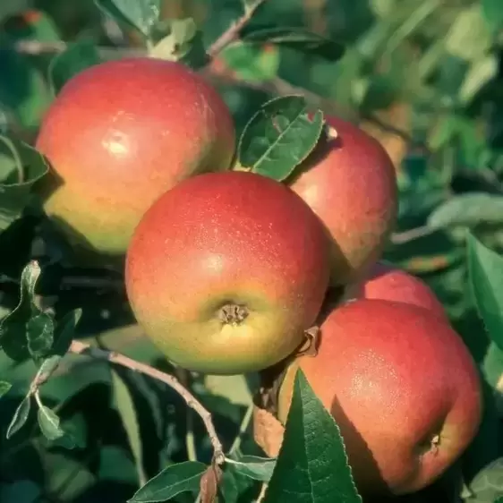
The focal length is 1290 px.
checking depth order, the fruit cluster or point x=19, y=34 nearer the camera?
The fruit cluster.

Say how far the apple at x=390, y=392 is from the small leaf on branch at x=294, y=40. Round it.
21 cm.

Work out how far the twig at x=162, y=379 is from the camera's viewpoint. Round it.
48 cm.

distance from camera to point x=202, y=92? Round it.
49 cm.

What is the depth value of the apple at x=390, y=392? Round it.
46 cm.

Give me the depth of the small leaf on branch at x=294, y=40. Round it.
61 cm.

